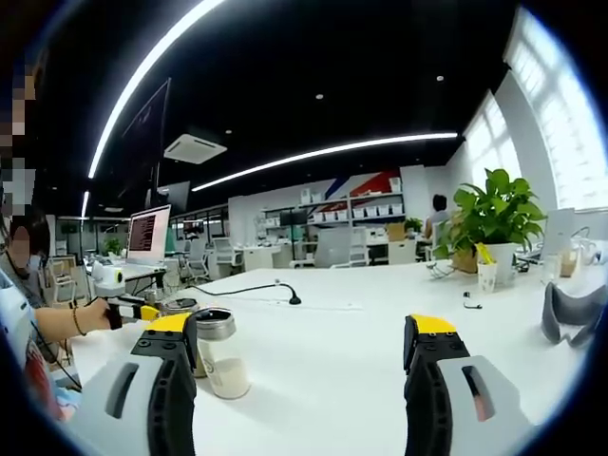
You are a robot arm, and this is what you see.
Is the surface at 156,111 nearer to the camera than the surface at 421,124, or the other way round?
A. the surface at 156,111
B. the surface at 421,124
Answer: A
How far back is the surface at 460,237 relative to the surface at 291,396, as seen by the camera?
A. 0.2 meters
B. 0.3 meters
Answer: B
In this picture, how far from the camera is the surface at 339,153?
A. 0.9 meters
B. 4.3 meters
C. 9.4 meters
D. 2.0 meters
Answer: B
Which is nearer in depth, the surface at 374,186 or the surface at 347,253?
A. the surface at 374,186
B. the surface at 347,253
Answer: B
